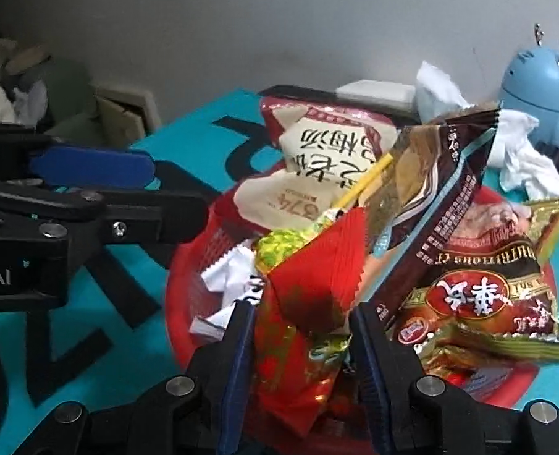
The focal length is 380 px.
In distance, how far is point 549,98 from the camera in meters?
0.24

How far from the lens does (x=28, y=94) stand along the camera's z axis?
961 millimetres

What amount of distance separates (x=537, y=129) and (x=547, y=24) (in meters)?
0.12

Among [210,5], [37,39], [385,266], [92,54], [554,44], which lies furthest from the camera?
[37,39]

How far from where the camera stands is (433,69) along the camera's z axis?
32.0cm

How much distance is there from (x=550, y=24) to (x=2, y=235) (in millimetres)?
412

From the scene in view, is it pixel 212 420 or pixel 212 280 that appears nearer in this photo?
pixel 212 420

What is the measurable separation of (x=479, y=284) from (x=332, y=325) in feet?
0.16

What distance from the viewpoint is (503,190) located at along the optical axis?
0.835ft

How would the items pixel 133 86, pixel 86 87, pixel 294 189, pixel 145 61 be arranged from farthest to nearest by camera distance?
pixel 86 87
pixel 133 86
pixel 145 61
pixel 294 189

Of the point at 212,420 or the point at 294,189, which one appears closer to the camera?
the point at 212,420

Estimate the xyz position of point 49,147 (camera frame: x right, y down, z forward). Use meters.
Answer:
(-0.096, -0.032, 0.135)

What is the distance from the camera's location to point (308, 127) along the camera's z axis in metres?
0.18

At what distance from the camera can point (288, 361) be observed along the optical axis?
102mm

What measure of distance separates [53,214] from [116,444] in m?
0.06

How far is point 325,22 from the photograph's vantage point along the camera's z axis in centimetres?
43.0

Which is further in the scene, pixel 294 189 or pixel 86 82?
pixel 86 82

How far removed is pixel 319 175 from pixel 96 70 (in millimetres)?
1131

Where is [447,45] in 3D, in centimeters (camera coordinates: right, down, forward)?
(17.7, -19.4, 34.4)

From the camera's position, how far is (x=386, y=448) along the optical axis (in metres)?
0.06

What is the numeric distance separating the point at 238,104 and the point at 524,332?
0.42 m

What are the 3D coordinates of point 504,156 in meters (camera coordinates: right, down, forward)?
(0.175, -0.055, 0.256)

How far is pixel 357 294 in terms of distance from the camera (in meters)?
0.12
